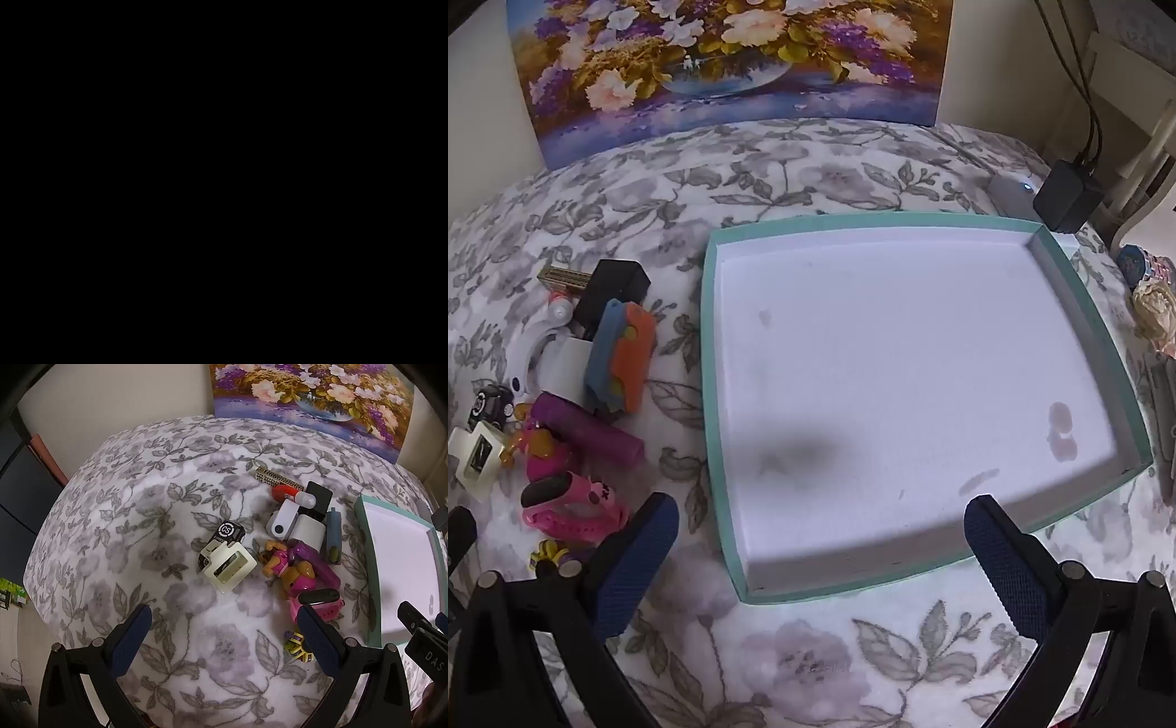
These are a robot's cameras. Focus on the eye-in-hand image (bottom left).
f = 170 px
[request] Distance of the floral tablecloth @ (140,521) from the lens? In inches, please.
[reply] I'd estimate 10.2 inches.
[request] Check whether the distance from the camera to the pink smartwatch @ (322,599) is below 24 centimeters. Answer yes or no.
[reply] yes
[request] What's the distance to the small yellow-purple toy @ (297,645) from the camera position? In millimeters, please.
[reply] 157 millimeters from the camera.
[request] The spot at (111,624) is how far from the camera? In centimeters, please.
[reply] Its depth is about 19.6 centimeters.
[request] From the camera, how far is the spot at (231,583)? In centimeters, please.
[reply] I'd say 18.0 centimeters.
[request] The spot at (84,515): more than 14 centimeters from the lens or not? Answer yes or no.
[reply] yes
